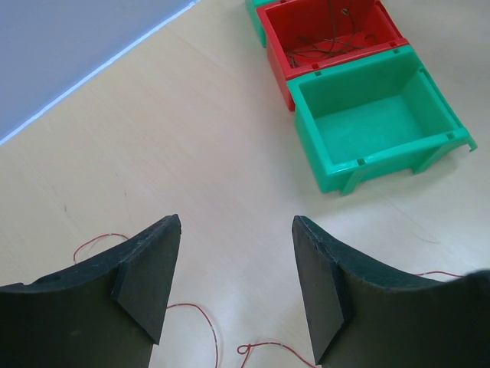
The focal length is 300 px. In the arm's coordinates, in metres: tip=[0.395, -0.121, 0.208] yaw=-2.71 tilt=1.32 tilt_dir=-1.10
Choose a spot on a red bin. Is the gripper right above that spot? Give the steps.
Red bin: at (314, 34)
Going straight down, the gripper lands at: (265, 276)
Offset right in the picture ≈ 0.079 m
Offset up in the picture ≈ 0.319 m
Picture right, in the arm's axes = (cos(yaw), sin(yaw)) = (cos(-2.71), sin(-2.71)) = (-0.908, -0.418)
Picture up, in the arm's axes = (-sin(yaw), cos(yaw)) = (0.418, -0.908)
Move = offset right × picture right + offset up × picture up = 0.079 × (-0.908, -0.418) + 0.319 × (0.418, -0.908) = (0.062, -0.323) m
Target = tip + move = (0.395, -0.121) + (0.062, -0.323) = (0.457, -0.444) m
Distance to move = √(0.062² + (-0.323)²) = 0.329 m
Lined up (within 0.02 m)? 0.329 ≥ 0.02, so no
